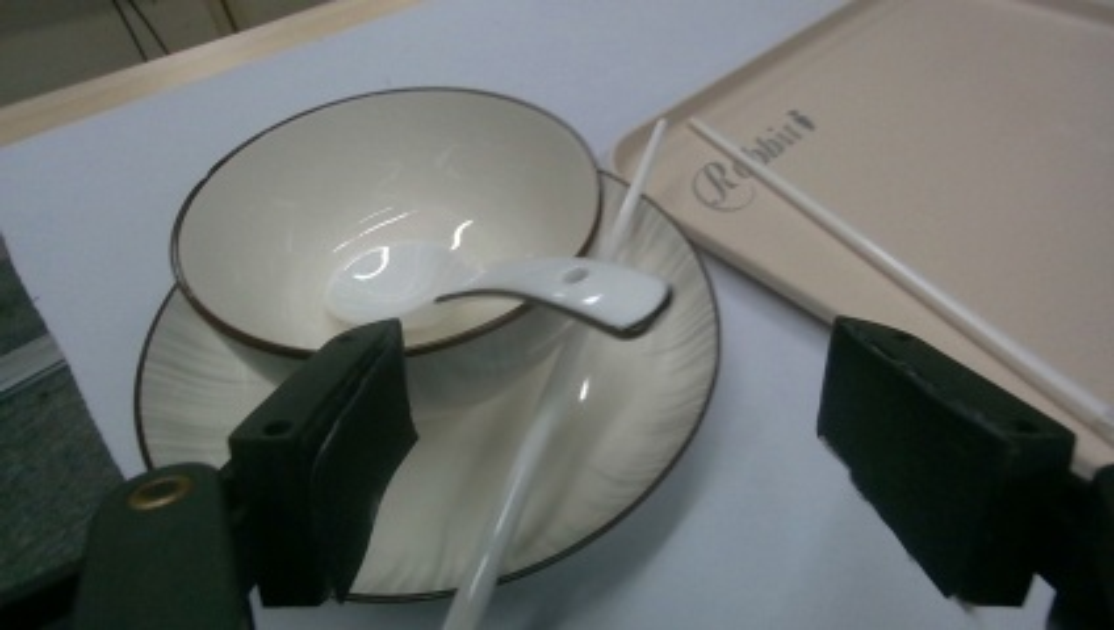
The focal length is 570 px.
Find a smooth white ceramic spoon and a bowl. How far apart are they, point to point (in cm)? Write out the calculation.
Smooth white ceramic spoon: at (408, 276), depth ≈ 19.7 cm
Bowl: at (447, 169), depth ≈ 20.1 cm
Gap across the image ≈ 4.0 cm
Depth gap = 20.1 - 19.7 = 0.4 cm
Distance = √(gap across the image² + depth gap²) = √(4.0² + 0.4²) = 4.0 cm
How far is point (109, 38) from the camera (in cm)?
118.5
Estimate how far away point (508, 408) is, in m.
0.193
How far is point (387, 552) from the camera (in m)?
0.159
